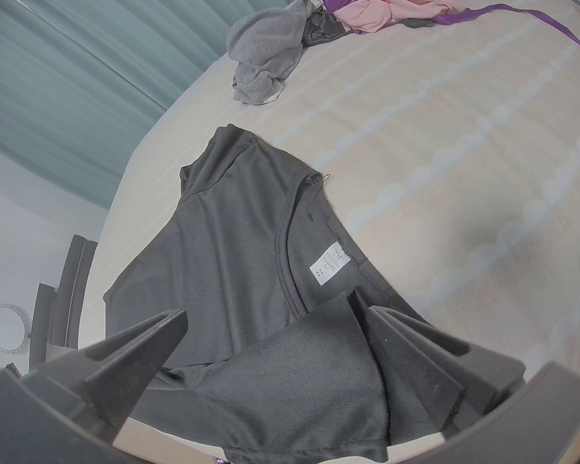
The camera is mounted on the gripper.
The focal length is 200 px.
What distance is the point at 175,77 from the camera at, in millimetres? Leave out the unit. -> 1029
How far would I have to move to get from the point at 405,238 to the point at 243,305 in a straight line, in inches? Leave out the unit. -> 5.9
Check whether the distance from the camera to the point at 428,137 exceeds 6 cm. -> Yes.
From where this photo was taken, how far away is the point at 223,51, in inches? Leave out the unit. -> 38.9
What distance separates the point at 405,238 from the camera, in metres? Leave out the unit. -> 0.135
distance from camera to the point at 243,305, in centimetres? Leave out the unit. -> 17.9
